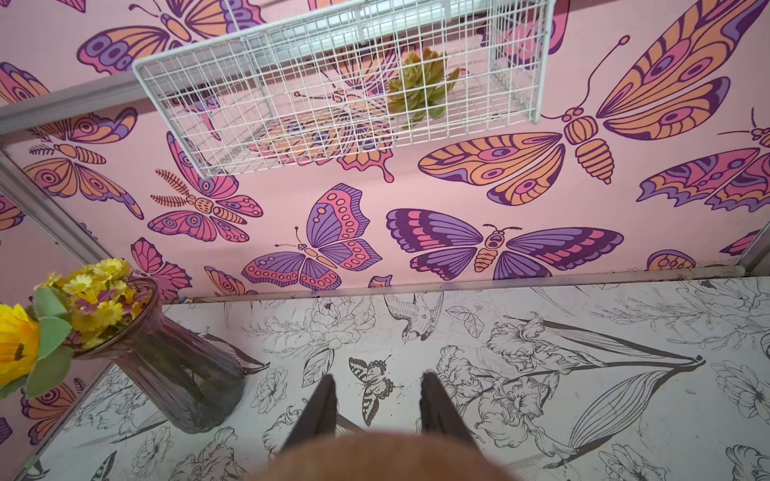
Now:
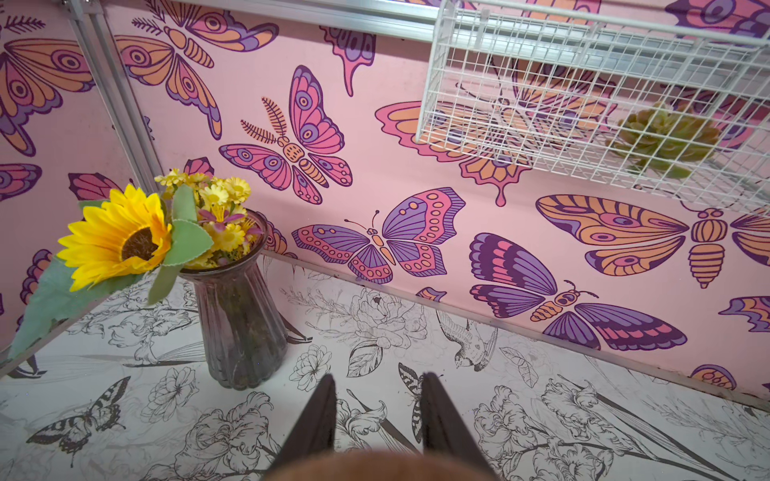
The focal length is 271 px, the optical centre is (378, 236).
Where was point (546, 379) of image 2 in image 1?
[492, 324]
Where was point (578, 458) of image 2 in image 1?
[524, 390]
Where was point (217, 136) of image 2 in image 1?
[140, 216]
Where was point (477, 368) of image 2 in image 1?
[423, 337]
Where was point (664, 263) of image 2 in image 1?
[560, 175]
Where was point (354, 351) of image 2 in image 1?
[308, 361]
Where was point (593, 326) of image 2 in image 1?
[533, 257]
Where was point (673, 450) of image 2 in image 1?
[621, 350]
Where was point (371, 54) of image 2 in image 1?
[214, 99]
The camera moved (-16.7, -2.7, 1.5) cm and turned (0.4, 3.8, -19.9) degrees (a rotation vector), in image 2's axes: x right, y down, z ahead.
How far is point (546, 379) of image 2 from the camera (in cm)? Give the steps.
Same point in image 1: (492, 324)
Lens distortion: small, but non-square pixels can throw off triangulation
Depth by eye ≈ 42.5 cm
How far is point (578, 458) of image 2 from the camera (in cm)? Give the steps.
Same point in image 1: (524, 390)
Lens distortion: small, but non-square pixels can throw off triangulation
Depth by eye ≈ 34.9 cm
